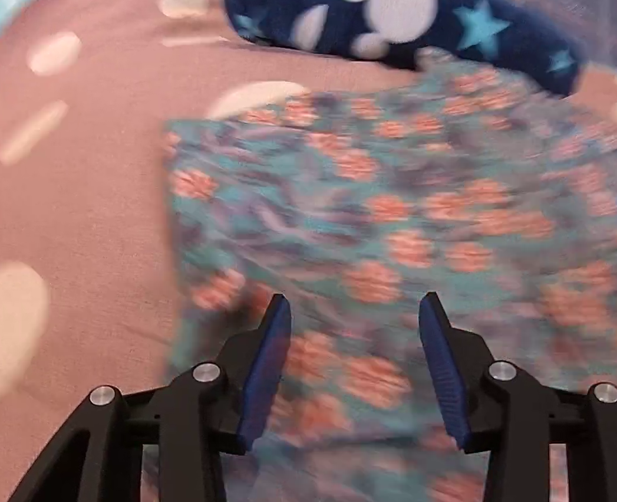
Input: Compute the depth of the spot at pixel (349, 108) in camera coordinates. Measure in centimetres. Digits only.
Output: 20.1
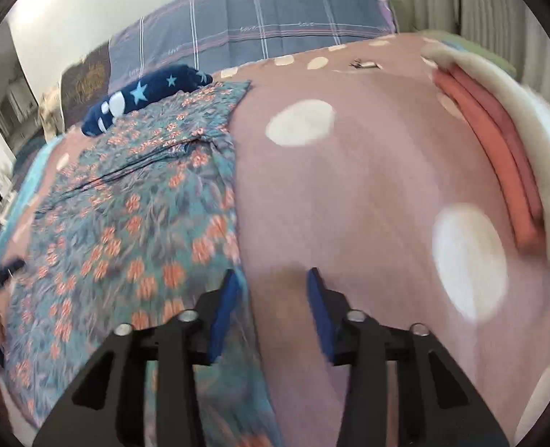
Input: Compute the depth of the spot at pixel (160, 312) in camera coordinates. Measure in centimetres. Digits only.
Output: 12.1
